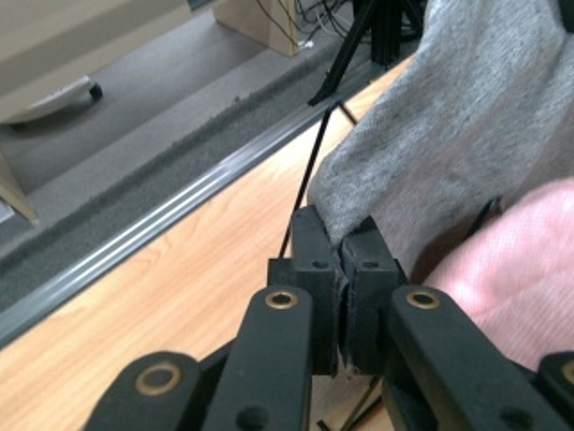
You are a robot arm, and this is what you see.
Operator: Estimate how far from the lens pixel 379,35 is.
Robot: 142.0 cm, roughly.
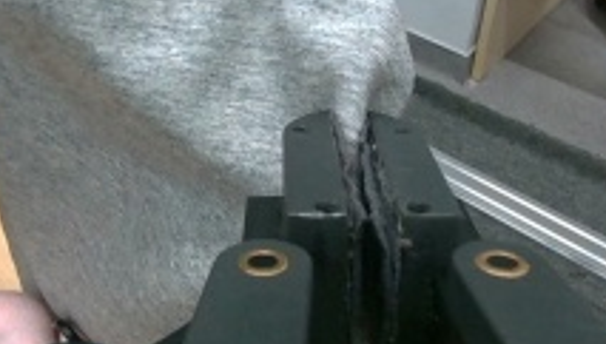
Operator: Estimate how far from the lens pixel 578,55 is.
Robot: 159.0 cm, roughly.
